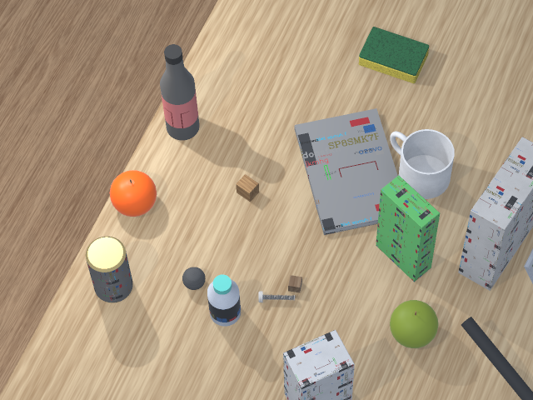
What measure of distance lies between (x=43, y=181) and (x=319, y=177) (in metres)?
1.105

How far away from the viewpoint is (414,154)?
2.621 meters

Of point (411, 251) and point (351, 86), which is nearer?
point (411, 251)

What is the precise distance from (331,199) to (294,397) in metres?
0.398

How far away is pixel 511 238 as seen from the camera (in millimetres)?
2416

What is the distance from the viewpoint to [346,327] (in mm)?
2470

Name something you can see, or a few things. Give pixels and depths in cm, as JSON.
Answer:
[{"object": "bottle", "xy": [224, 301], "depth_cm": 240.6}, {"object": "can", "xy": [109, 269], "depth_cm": 239.9}]

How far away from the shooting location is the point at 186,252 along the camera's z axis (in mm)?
2547

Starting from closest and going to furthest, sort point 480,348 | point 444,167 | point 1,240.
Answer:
point 480,348 → point 444,167 → point 1,240

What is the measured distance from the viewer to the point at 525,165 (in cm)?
236.7

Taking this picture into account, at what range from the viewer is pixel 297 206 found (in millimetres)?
2587

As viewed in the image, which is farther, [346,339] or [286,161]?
[286,161]

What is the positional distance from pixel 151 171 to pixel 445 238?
0.529 metres

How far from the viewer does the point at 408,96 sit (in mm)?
2696

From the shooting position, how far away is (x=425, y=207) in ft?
7.744

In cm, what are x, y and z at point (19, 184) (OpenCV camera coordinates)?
(-58.4, -3.6, 350.9)

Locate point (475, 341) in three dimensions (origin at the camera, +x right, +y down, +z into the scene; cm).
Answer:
(33.7, 22.7, 238.6)

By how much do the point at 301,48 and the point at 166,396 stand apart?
0.725 meters
